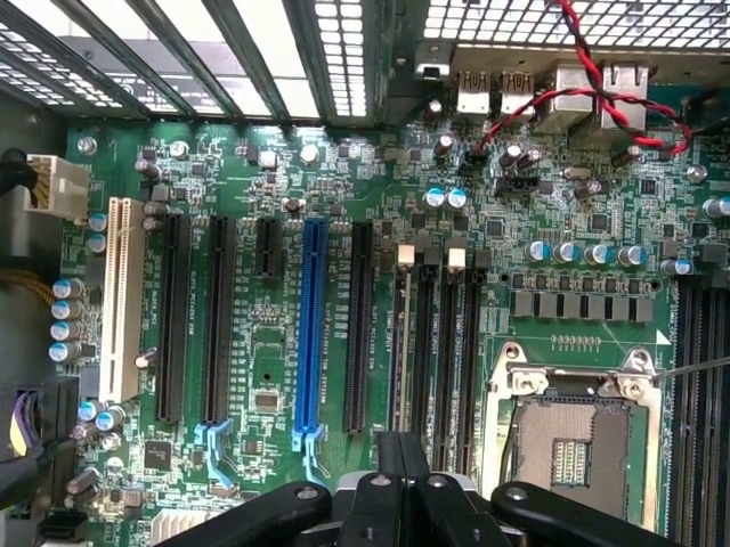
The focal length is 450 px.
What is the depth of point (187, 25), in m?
0.127
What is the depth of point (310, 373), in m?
0.191
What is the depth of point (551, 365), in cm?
19.7
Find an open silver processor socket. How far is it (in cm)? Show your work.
Pixel: (577, 440)
Edge pixels: (483, 429), (659, 438)
Size in the image = sqrt((659 - 483)^2 + (438 - 429)^2) = 176 px
Real size ≈ 7.8 cm
Distance from the camera = focal length * real size / size in the image = 450 * 7.8 / 176 = 19.9 cm
